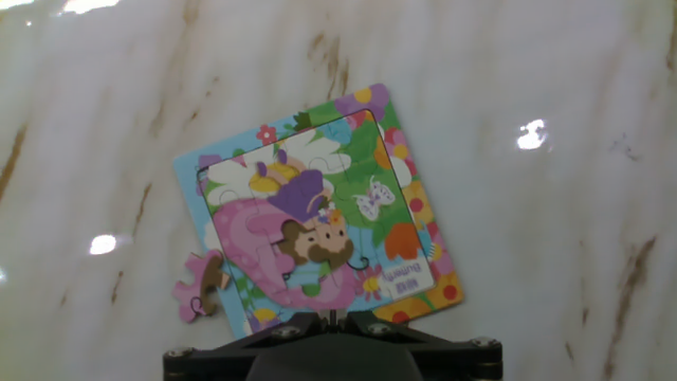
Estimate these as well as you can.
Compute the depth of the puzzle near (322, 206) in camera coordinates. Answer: approximately 30.8 centimeters
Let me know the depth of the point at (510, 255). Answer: approximately 30.9 centimeters
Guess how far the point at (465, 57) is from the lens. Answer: approximately 31.3 centimeters
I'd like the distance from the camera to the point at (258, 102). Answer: approximately 31.6 centimeters
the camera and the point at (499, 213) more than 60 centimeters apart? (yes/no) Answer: no
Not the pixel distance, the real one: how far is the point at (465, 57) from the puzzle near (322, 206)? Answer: approximately 13.5 centimeters
